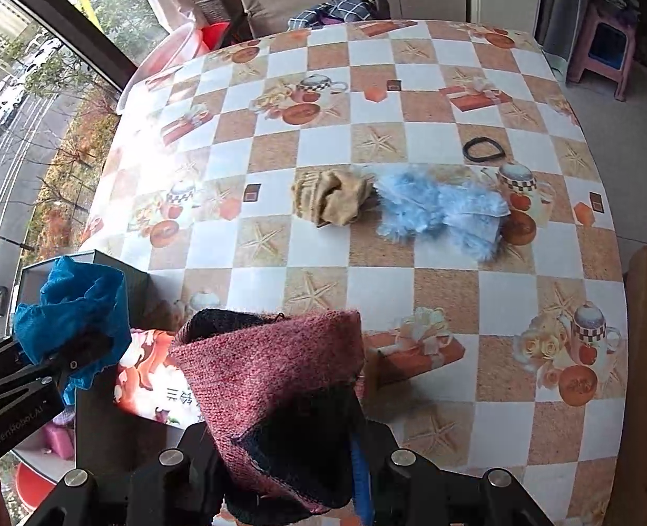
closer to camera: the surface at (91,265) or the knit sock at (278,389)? the knit sock at (278,389)
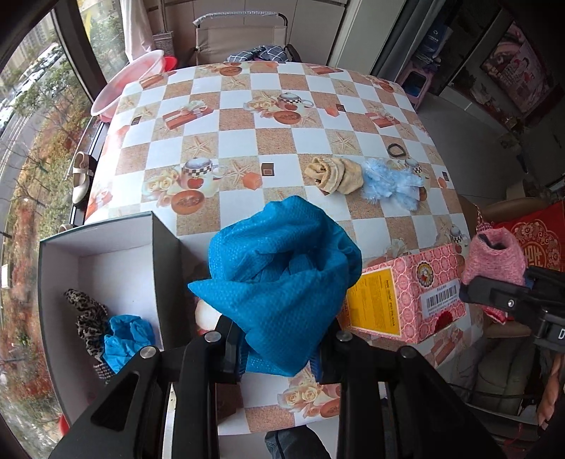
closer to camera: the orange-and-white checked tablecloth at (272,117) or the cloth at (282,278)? the cloth
